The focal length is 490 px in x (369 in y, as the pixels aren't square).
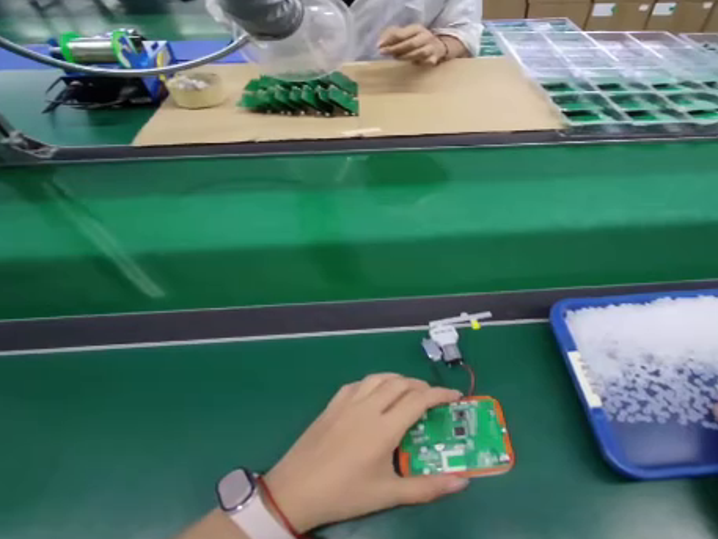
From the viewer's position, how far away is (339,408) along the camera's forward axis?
36.7 centimetres

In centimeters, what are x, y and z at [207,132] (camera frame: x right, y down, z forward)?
(-21.2, -26.2, 69.5)

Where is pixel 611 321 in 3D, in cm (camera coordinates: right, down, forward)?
(21.8, 5.8, 41.1)

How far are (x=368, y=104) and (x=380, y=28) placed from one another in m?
0.278

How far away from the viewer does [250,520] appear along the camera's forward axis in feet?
1.046

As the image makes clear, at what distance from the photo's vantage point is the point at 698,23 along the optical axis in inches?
87.54

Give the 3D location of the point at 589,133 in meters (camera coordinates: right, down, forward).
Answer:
(0.338, -0.262, 0.645)

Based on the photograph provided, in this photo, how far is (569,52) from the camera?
0.847 meters

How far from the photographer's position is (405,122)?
68.1 centimetres

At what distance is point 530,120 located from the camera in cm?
65.4

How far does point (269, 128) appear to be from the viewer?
701mm

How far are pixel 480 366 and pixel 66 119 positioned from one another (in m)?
0.831

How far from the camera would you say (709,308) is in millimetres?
408

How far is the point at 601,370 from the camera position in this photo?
39.4cm
